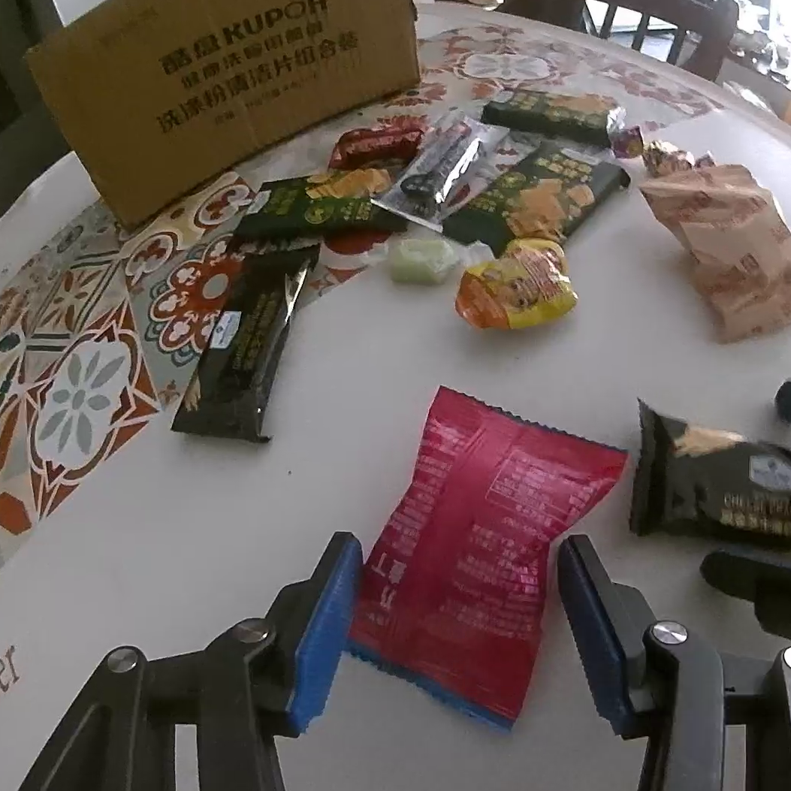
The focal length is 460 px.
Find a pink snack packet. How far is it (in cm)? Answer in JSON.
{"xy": [488, 511], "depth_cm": 11.2}
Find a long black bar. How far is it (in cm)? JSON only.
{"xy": [248, 346], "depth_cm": 15.4}
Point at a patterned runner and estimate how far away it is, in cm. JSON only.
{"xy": [67, 384], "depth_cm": 17.3}
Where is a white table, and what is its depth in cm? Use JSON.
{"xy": [165, 594], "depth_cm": 12.6}
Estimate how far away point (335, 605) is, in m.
0.09
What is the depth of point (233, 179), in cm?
23.2
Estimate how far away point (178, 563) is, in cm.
13.1
